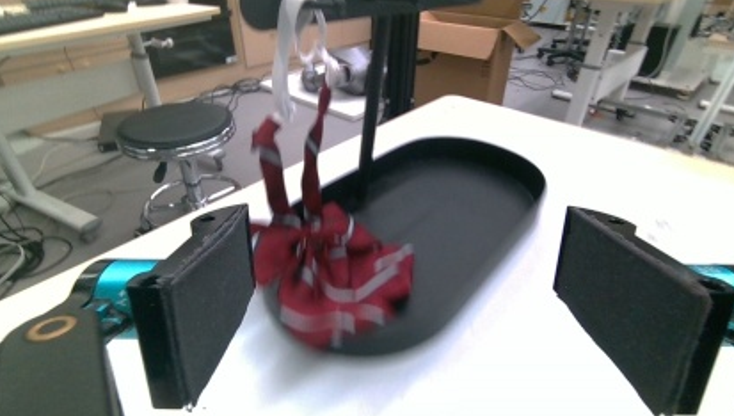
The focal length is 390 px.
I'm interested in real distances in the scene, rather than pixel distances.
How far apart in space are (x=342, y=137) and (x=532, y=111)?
1.21 metres

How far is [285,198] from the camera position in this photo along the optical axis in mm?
248

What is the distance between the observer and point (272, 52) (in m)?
2.85

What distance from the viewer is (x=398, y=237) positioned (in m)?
0.34

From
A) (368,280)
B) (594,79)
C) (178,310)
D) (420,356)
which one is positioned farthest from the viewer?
(594,79)

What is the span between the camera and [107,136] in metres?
1.91

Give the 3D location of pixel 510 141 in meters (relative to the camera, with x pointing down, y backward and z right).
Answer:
(-0.091, -0.529, 0.197)

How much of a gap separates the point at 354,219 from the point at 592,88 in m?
1.84

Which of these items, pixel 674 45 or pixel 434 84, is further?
pixel 674 45

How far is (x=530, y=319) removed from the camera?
0.27 metres

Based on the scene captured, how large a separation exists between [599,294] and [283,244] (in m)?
0.19

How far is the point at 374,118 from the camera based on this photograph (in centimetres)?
32.5

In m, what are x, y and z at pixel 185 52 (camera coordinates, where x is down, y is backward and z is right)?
(-0.958, -2.359, -1.117)

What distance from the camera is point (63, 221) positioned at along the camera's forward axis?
130.2 centimetres

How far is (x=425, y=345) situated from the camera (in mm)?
246

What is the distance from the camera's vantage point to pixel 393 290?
27.0 cm

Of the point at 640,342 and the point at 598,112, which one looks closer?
the point at 640,342

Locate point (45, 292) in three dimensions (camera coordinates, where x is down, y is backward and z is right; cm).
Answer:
(6.6, -29.7, -25.0)

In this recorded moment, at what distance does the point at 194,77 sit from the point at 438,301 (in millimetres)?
2597

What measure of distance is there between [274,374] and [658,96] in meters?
3.31

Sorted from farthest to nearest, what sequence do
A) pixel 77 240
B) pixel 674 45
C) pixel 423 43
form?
pixel 674 45
pixel 423 43
pixel 77 240

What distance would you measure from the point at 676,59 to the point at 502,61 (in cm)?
182.9

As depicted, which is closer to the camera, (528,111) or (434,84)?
(434,84)
